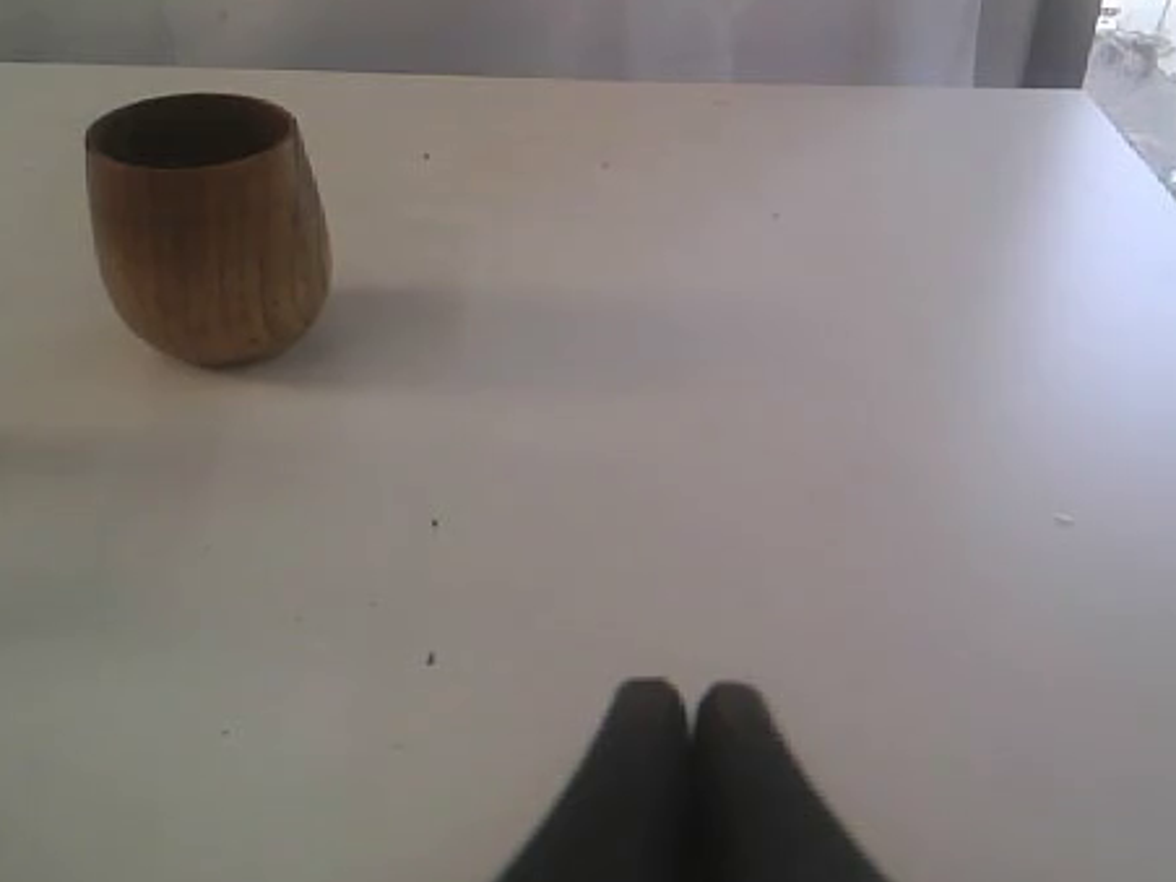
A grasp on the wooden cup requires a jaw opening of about 0.077 m.
